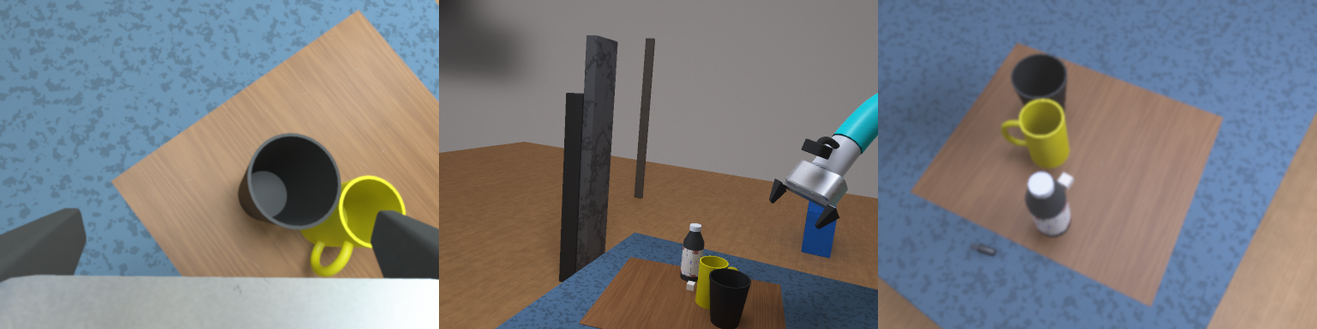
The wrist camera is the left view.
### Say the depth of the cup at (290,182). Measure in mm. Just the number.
389

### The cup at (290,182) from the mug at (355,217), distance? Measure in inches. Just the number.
3.4

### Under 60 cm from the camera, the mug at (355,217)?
yes

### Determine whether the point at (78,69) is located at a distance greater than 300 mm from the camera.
yes

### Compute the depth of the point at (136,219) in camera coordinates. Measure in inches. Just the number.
14.7

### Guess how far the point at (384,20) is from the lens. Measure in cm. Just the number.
49.1

